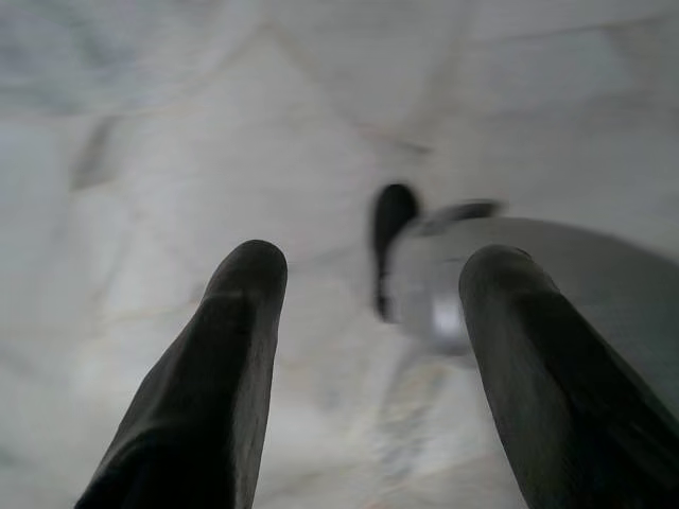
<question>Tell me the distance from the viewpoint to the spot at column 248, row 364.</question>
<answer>approximately 2.5 in</answer>
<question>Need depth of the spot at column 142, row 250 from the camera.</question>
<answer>approximately 24.8 in</answer>
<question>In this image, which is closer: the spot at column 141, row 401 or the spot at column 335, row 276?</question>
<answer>the spot at column 141, row 401</answer>
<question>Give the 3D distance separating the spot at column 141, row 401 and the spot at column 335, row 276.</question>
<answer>approximately 22.3 in</answer>
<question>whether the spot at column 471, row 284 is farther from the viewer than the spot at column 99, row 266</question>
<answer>no</answer>
